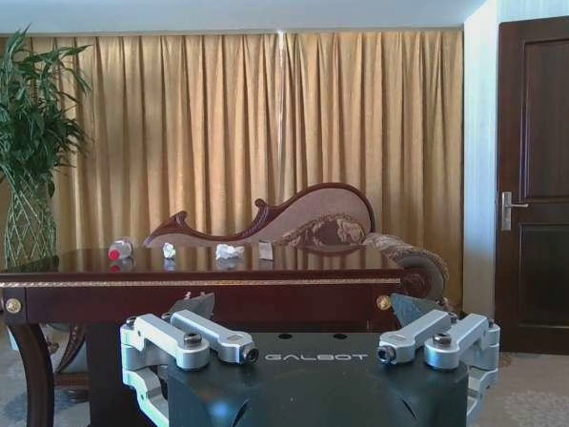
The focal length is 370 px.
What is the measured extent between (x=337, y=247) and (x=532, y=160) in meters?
1.574

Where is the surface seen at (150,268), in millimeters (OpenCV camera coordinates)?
(-405, 166, 1124)

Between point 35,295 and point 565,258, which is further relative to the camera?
point 565,258

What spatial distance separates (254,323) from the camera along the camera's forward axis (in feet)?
3.698

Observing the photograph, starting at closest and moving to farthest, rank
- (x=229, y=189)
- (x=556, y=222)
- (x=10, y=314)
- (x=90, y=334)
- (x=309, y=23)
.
(x=10, y=314) < (x=90, y=334) < (x=556, y=222) < (x=309, y=23) < (x=229, y=189)

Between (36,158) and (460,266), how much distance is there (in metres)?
3.370

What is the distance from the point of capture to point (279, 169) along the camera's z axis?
3167 millimetres

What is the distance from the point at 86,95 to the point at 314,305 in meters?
2.995

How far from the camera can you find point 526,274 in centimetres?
226.2

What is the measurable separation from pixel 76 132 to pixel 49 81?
388 mm

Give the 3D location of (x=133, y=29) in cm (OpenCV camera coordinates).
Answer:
(-117.2, -143.8, 289.1)

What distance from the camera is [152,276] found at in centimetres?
106.8

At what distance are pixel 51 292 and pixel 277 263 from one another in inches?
26.21

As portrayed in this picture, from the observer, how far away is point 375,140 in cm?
317.1

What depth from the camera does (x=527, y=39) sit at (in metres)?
2.209

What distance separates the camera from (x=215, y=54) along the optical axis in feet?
10.254

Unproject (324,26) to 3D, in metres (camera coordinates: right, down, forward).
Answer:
(0.315, -1.472, 2.917)

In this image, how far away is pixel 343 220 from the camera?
7.870 ft

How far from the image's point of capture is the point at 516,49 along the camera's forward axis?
222.5cm

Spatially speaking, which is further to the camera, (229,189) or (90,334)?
(229,189)

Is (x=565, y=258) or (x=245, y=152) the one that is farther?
(x=245, y=152)

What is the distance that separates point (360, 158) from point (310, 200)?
0.837 m

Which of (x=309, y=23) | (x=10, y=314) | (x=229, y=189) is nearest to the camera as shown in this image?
(x=10, y=314)
